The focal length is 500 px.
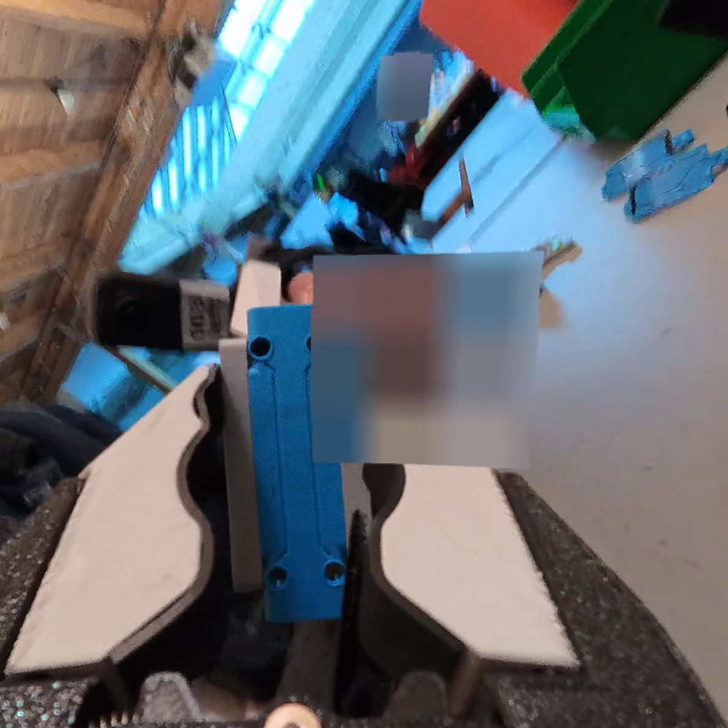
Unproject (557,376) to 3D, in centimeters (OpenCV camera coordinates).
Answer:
(11.8, 1.2, 33.5)

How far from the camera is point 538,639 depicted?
0.212ft

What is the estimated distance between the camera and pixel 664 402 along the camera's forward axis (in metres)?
0.246

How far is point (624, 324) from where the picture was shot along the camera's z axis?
1.042ft

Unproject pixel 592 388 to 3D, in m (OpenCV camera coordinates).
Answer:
(0.123, 0.018, 0.297)

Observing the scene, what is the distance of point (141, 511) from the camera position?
0.078 meters

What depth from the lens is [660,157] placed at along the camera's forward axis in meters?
0.420

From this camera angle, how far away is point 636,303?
0.323 meters

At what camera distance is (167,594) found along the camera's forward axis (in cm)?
6.4

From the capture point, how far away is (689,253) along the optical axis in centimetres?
31.7

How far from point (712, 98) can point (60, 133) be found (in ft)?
17.734

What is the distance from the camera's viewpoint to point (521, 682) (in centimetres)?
5.9

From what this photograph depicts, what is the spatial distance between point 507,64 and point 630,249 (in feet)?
2.060

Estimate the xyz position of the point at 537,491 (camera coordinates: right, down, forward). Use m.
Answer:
(0.088, 0.070, 0.268)
